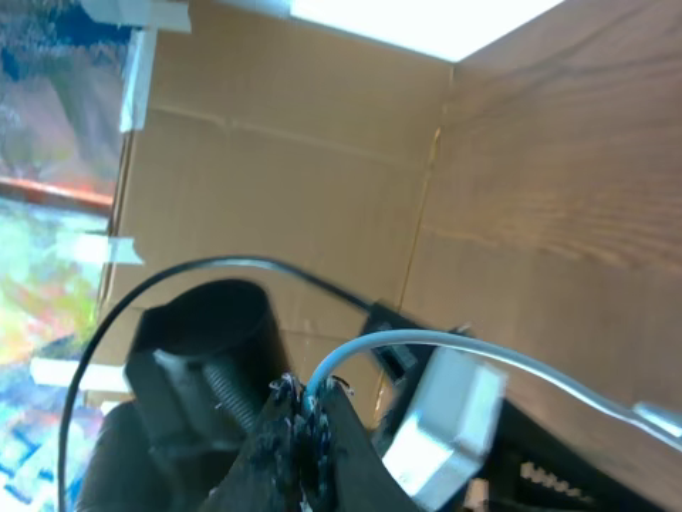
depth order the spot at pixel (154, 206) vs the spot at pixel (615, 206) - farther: The spot at pixel (154, 206).
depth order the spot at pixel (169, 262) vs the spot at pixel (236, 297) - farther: The spot at pixel (169, 262).
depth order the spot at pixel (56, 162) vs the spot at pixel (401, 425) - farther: The spot at pixel (56, 162).
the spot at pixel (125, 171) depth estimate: 839 millimetres.
